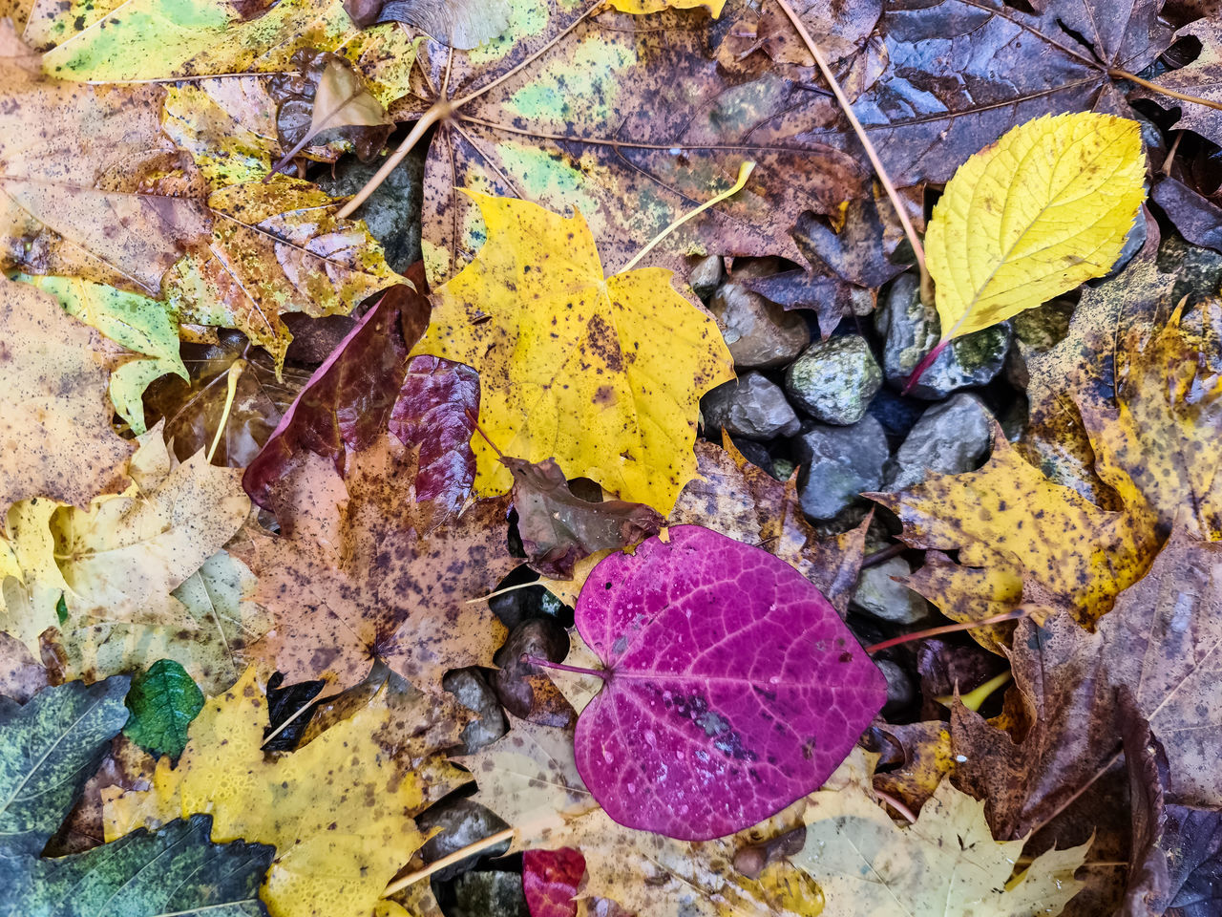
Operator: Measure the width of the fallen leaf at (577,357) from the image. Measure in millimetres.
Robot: 84 millimetres
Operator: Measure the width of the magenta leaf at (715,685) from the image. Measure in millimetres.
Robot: 70 millimetres
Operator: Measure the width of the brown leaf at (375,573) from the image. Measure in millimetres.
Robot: 62 millimetres
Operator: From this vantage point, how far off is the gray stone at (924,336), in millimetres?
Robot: 214 millimetres
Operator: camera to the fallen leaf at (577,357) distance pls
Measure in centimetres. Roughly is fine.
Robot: 19 centimetres
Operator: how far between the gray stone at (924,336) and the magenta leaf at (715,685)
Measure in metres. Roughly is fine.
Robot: 0.11 metres
